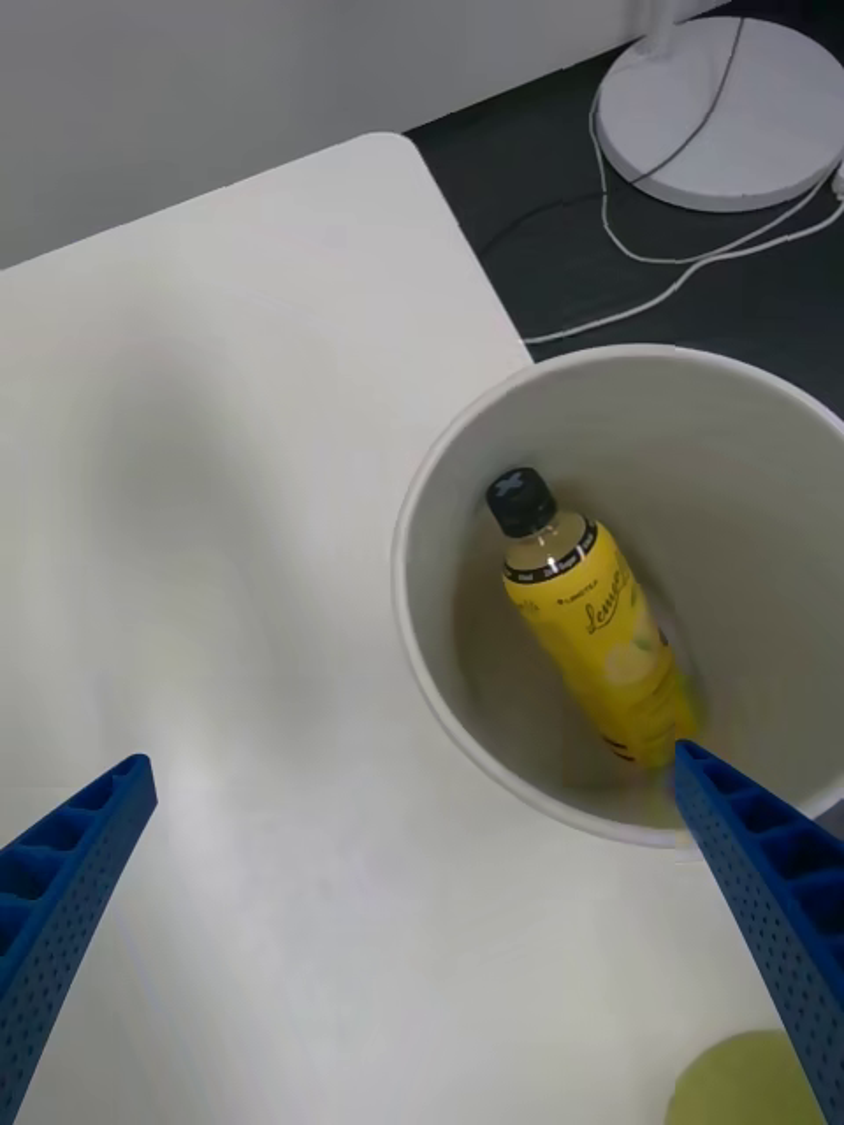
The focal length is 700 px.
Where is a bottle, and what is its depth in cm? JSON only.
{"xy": [570, 584], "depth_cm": 34.9}
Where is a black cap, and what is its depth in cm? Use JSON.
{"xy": [519, 501], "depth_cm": 34.6}
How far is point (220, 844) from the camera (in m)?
0.473
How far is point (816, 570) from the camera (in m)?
0.316
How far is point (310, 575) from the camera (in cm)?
53.6
